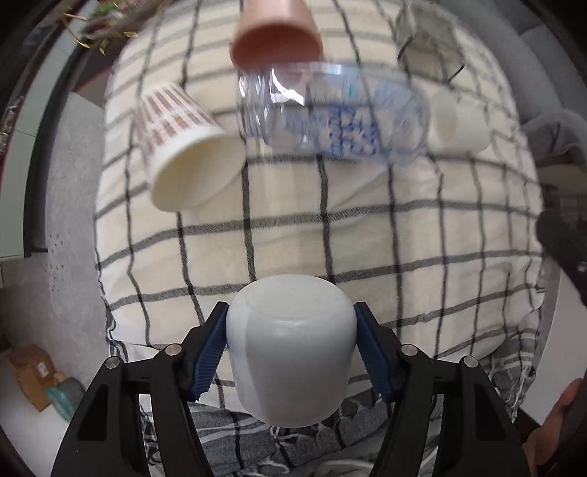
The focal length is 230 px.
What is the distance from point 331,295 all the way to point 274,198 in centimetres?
9.9

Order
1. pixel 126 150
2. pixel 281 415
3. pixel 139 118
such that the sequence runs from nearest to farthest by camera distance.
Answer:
1. pixel 281 415
2. pixel 139 118
3. pixel 126 150

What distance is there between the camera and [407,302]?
7.03 inches

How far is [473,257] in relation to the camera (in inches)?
6.89

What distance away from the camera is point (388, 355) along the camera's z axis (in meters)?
0.07

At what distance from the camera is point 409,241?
0.572 ft

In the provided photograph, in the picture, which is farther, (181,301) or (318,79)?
(181,301)

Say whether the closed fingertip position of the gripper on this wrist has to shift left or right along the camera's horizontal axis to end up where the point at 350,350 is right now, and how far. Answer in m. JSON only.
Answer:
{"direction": "right", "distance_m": 0.027}

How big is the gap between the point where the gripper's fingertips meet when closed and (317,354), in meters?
0.05

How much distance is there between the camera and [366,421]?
7.69 inches

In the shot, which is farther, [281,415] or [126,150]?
[126,150]

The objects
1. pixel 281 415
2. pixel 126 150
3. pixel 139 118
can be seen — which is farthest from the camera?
pixel 126 150

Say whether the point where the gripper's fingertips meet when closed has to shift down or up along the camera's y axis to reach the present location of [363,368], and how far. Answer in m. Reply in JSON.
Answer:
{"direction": "down", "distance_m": 0.078}

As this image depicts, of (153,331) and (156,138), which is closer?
(156,138)

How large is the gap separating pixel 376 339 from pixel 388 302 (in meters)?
0.11

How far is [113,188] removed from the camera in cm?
17.2

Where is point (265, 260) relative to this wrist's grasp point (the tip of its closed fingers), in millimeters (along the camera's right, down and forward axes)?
(-20, -26, 46)

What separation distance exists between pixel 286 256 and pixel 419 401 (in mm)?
142

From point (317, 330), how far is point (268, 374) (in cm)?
2.8

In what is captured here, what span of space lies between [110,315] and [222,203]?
18.2cm

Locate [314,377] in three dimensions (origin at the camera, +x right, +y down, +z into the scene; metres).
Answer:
(0.010, 0.053, 0.082)

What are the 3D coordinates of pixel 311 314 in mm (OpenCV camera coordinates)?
(8, 27, 91)

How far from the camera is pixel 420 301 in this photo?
0.18 m

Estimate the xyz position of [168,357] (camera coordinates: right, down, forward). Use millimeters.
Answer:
(-44, 39, 65)

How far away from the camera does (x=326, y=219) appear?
0.17 metres

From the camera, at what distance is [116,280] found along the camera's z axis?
17.9cm

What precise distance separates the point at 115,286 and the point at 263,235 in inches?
6.64
